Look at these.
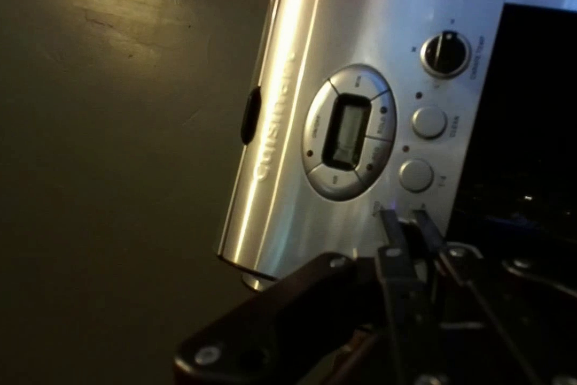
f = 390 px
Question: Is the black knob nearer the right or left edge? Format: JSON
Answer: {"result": "right"}

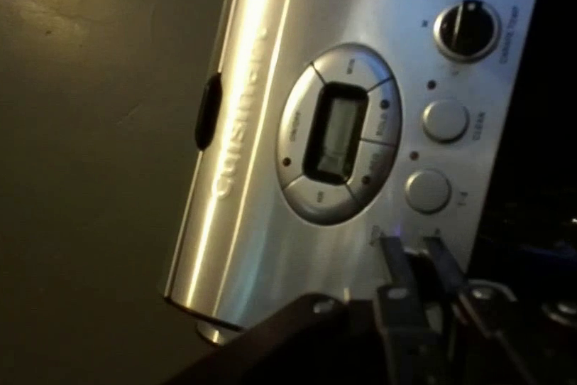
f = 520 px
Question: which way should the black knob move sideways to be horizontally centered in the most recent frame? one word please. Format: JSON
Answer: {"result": "left"}

